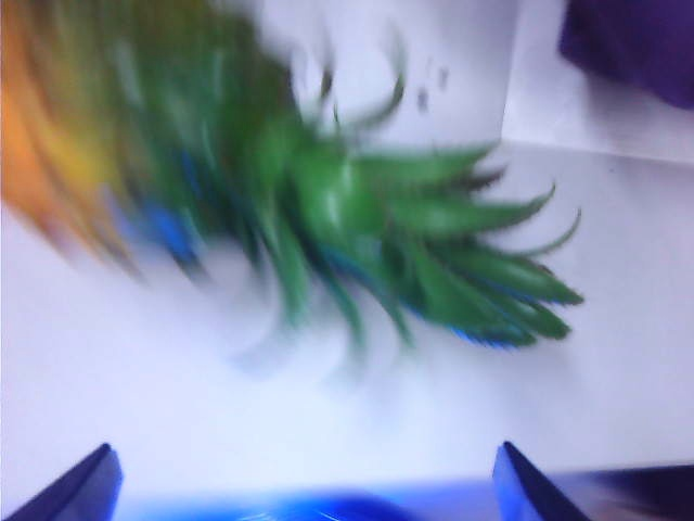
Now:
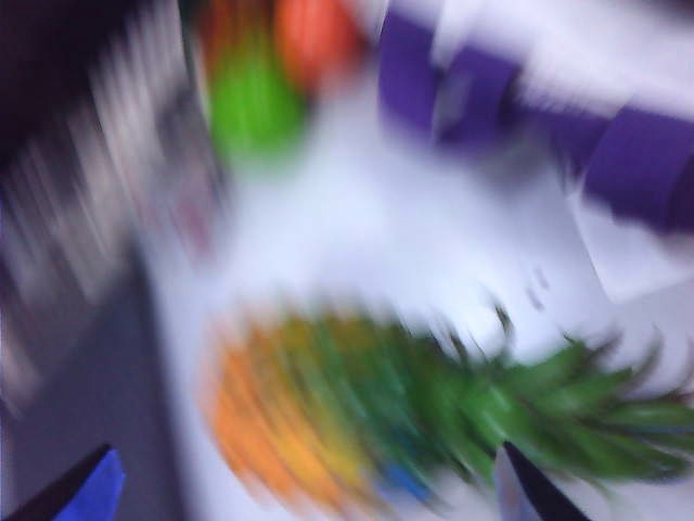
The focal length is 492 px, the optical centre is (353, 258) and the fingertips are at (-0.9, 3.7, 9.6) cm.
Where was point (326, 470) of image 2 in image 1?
[40, 158]
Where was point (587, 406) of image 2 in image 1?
[447, 232]
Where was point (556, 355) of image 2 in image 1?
[440, 161]
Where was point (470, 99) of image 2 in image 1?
out of view
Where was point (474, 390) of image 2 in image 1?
[316, 154]
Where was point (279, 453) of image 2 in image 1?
out of view
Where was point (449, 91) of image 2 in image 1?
out of view
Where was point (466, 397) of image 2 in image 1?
[302, 158]
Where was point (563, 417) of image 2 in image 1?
[412, 233]
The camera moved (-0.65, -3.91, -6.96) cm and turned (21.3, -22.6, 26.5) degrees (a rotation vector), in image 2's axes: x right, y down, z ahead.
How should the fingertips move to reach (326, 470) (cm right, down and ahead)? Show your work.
Match in image 1: (40, 158)
Lens distortion: small
Corrected for the turn = (40, 158) rotated by (-21.3, 22.6, -26.5) degrees = (287, 433)
Parallax in x = 287 - 326 = -39 px
Pixels from centre = 287 - 353 = -66 px
Depth = (focal length * move right - pixels from centre * move ahead) / parallax = (492 * (-0.65) - (-66) * (-6.96)) / (-39) = (-319.8 - 459.36) / (-39) = -779.16 / (-39) = 20.0 cm
Right of the camera = (x - centre x) * depth / focal length = (326 - 353) * 20.0 / 492 = -1.1 cm
Down from the camera = (y - centre y) * depth / focal length = (470 - 258) * 20.0 / 492 = 8.6 cm
From the fingertips = (right, down, depth) - fingertips = (-1.1, 8.6, 20.0) - (-0.9, 3.7, 9.6) = (-0.2, 4.9, 10.4) cm
Would closing now pinch that exact spot? no
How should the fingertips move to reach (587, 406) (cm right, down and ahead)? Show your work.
Match in image 1: (447, 232)
Lens distortion: small
Corrected for the turn = (447, 232) rotated by (-21.3, 22.6, -26.5) degrees = (699, 326)
Parallax in x = 699 - 587 = 112 px
Pixels from centre = 699 - 353 = 346 px
Depth = (focal length * move right - pixels from centre * move ahead) / parallax = (492 * (-0.65) - 346 * (-6.96)) / 112 = (-319.8 - (-2408.16)) / 112 = 2088.36 / 112 = 18.6 cm
Right of the camera = (x - centre x) * depth / focal length = (587 - 353) * 18.6 / 492 = 8.8 cm
Down from the camera = (y - centre y) * depth / focal length = (406 - 258) * 18.6 / 492 = 5.6 cm
From the fingertips = (right, down, depth) - fingertips = (8.8, 5.6, 18.6) - (-0.9, 3.7, 9.6) = (9.7, 1.9, 9.0) cm
Would closing now pinch that exact spot? no
